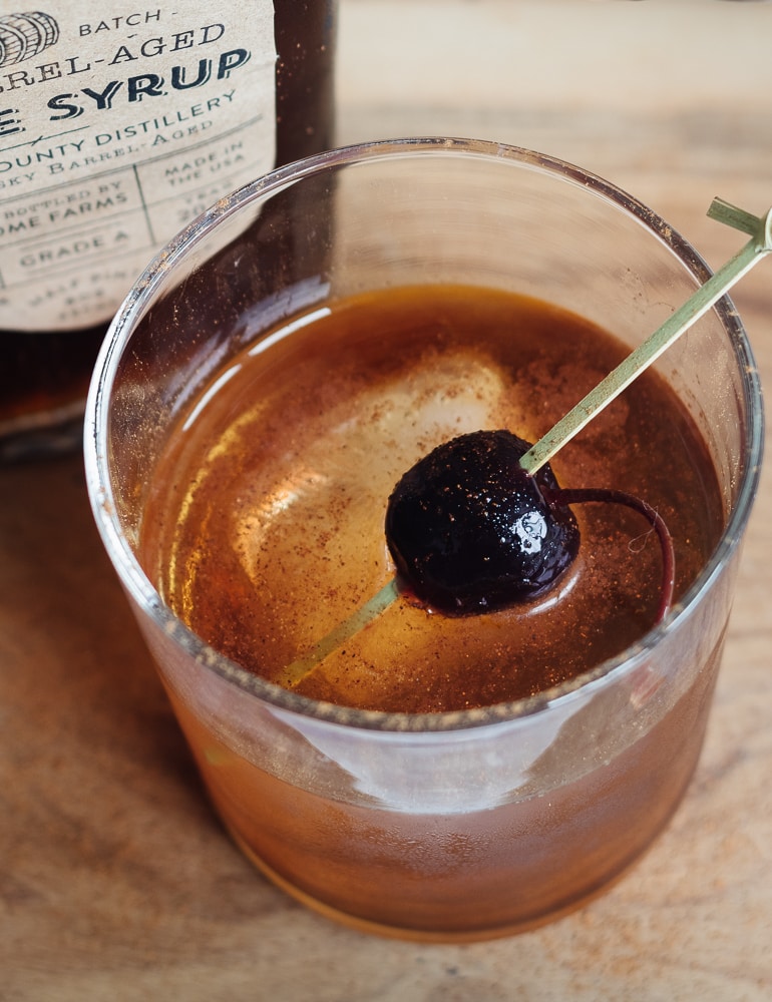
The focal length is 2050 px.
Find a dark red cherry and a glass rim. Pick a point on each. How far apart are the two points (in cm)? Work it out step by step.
Dark red cherry: pixel (478, 525), depth ≈ 25.7 cm
Glass rim: pixel (384, 717), depth ≈ 23.5 cm
Gap in the image plane ≈ 2.5 cm
Depth gap = 25.7 - 23.5 = 2.2 cm
Straight-line distance = √(gap in the image plane² + depth gap²) = √(2.5² + 2.2²) = 3.3 cm
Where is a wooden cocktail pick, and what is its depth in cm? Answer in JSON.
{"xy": [586, 403], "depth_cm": 25.3}
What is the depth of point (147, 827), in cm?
30.6
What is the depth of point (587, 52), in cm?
37.8
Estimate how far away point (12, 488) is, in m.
0.341
